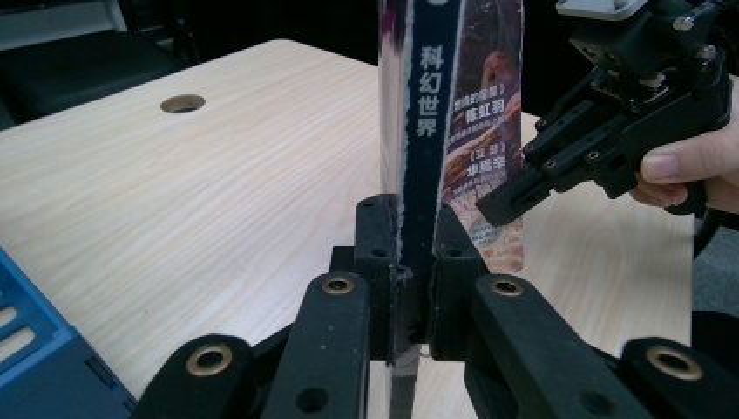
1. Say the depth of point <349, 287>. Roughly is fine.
7cm.
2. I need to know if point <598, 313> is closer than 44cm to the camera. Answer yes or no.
Yes.
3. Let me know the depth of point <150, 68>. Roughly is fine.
100cm.
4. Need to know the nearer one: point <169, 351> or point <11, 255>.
Point <169, 351>.
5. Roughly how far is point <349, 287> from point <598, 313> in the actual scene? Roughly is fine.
25cm.
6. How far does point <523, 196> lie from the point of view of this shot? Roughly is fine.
24cm.
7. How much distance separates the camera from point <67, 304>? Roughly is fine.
24cm.
